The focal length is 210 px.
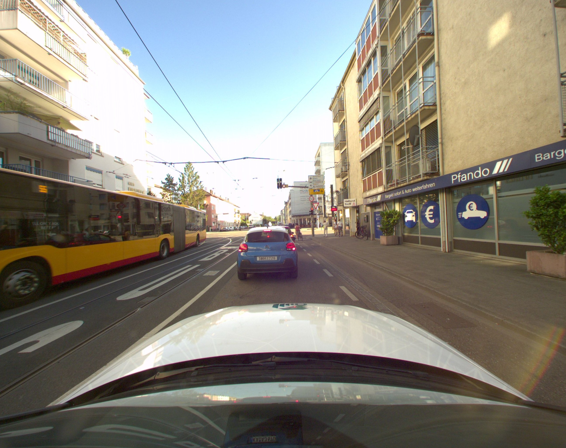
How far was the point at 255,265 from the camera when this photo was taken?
5586 millimetres

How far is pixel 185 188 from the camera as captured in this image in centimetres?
5820

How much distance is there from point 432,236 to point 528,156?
15.0ft

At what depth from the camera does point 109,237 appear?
7821 millimetres

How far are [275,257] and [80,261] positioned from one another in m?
5.25

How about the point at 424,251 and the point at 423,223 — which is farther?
the point at 423,223

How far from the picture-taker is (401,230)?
11393mm

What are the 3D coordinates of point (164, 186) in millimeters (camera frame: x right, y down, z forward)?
(-33149, -9659, 57579)

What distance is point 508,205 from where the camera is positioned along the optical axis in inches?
241

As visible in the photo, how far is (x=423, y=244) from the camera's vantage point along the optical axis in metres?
9.70

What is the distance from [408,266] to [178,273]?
7.21m

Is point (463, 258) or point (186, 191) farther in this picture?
point (186, 191)

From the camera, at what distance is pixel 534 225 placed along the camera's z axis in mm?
4707

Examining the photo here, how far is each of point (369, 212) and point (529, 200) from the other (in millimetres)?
10683

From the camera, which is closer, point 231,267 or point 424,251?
point 231,267

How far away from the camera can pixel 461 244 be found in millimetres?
7748

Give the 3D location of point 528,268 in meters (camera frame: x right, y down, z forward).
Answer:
(5.53, 1.02, 4.83)

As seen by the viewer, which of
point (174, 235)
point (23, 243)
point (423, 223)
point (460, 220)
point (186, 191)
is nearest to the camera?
point (23, 243)

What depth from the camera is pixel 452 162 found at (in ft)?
25.8

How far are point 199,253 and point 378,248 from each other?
9519 millimetres

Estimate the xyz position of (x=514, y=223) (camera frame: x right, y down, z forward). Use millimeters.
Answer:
(6474, 31, 6024)

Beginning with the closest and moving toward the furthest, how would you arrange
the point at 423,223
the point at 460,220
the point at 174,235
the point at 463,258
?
the point at 463,258 < the point at 460,220 < the point at 423,223 < the point at 174,235

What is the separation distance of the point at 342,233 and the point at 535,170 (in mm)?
13901
